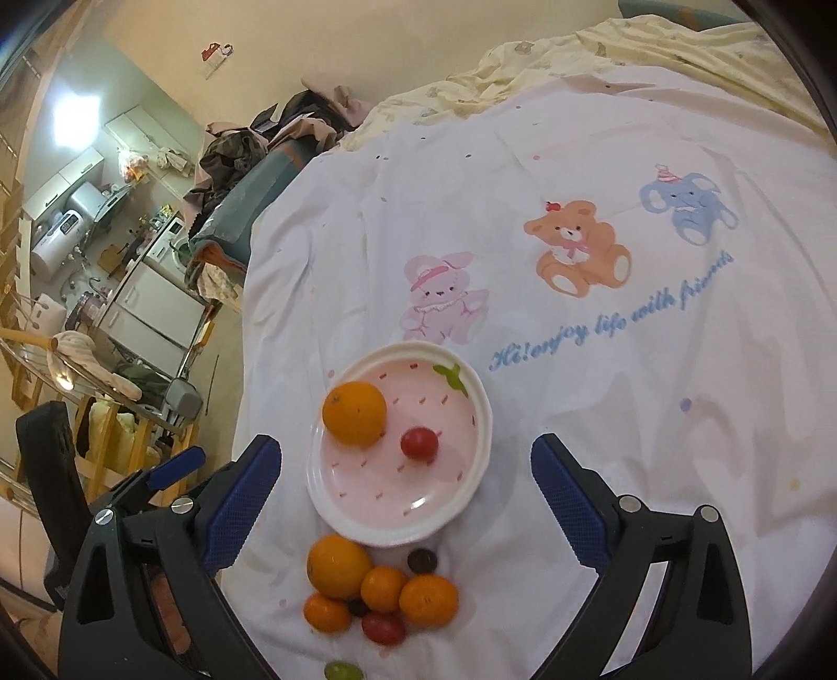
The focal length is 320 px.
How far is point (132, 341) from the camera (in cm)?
173.1
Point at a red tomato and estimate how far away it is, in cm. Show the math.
Location: (419, 442)
Endpoints: (400, 440), (438, 446)
Size in the image = √((438 - 400)² + (446 - 440)²) = 38 px
Real size ≈ 3.3 cm
Distance = focal length · real size / size in the image = 320 · 3.3 / 38 = 27.8 cm
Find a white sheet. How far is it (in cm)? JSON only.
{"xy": [669, 423], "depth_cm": 17.1}
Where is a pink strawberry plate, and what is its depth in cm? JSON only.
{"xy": [376, 497], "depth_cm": 28.1}
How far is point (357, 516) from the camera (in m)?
0.268
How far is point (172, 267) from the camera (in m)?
2.132
